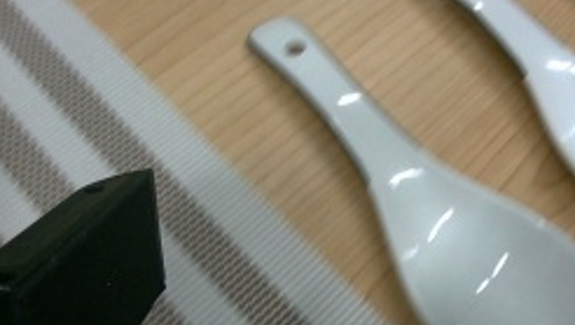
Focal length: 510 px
(1) What's the distance to pixel [548, 33] from the camera position?
Options: 6 inches | 3 inches | 11 inches
Solution: 6 inches
(2) Are the camera and pixel [337, 197] separated by more than 2 inches?
Options: No | Yes
Solution: Yes
(3) How far from the camera would you say pixel [153, 244] is?
Options: 9 inches | 6 inches | 4 inches
Solution: 4 inches
(4) Guess how far pixel [47, 57] is from the lens.
Options: 7 inches | 5 inches | 3 inches | 10 inches
Solution: 7 inches
(5) Tell me whether pixel [492, 202] is closer to the camera than pixel [461, 115].
Options: No | Yes
Solution: Yes
